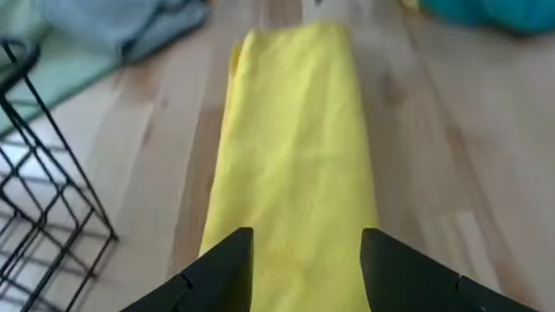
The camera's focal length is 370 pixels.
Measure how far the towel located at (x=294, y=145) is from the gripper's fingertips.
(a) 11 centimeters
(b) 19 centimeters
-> a
